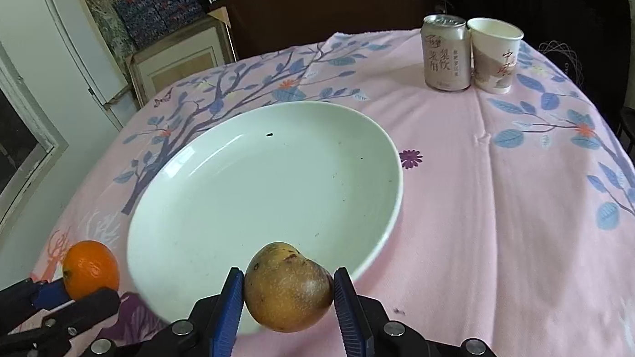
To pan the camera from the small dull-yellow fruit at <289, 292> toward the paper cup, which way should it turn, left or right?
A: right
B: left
A
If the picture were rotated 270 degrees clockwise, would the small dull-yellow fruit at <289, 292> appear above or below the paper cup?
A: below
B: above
A
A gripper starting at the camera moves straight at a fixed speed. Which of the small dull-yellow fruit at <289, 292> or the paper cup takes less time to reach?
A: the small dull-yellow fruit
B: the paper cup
A
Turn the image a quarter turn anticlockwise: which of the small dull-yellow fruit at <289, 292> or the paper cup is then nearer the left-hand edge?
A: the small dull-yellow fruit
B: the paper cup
B
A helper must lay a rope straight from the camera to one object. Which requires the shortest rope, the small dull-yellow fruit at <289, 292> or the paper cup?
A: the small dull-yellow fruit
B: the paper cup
A
